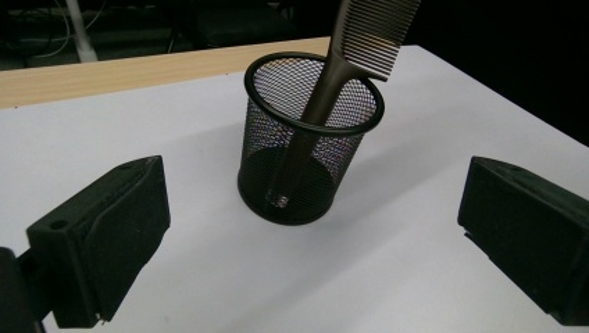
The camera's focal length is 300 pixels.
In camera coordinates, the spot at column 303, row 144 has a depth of 175 mm.
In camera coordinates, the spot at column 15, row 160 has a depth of 223 mm.
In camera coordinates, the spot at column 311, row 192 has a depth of 212 mm.
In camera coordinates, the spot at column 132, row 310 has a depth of 172 mm.
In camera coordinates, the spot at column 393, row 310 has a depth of 204 mm.
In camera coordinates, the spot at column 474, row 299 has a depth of 222 mm.
